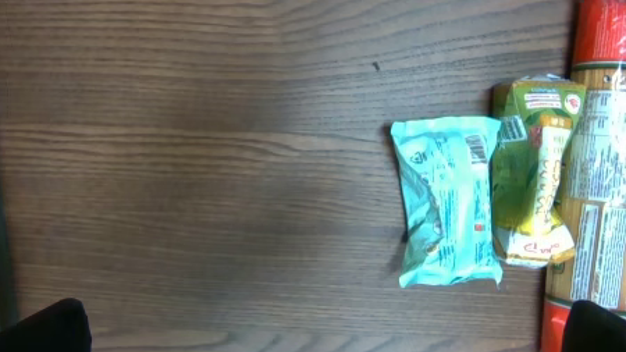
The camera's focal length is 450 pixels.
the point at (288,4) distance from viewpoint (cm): 34.5
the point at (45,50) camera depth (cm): 34.7
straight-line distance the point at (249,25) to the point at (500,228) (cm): 24.1
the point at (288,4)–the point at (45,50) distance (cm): 19.1
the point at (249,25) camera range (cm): 34.7
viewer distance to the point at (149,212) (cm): 36.0
